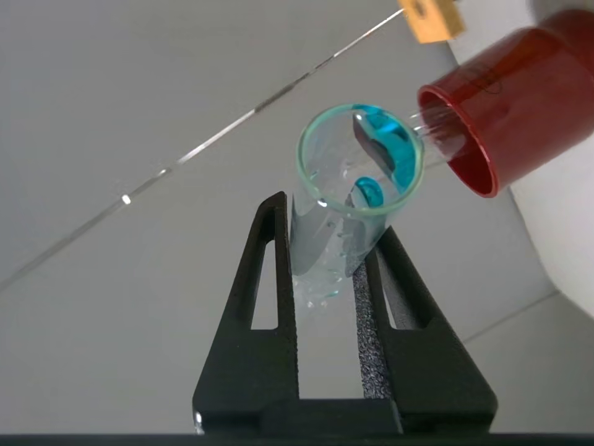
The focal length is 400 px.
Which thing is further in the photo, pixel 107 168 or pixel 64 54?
pixel 107 168

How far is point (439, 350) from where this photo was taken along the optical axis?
7.7 cm

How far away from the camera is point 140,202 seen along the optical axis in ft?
1.429

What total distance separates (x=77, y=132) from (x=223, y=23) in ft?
0.601

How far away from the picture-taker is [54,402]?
53.2cm

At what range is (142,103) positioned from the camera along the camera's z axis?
393mm

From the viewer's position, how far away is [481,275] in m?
0.528

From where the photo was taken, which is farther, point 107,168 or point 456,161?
point 107,168

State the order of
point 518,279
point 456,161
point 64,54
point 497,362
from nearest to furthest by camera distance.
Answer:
1. point 456,161
2. point 64,54
3. point 518,279
4. point 497,362

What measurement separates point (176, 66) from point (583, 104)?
13.00 inches

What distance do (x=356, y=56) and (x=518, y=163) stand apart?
22.7cm

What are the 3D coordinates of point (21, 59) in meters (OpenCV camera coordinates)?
(-0.258, -0.153, 0.360)

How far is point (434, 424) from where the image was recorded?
67 mm

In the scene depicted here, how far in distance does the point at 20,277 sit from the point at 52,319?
6.7 centimetres

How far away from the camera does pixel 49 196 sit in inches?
16.45

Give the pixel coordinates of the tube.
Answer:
(358,158)

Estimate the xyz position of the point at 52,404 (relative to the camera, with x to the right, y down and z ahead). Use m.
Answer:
(-0.335, 0.249, 0.532)

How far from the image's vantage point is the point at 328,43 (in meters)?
0.392
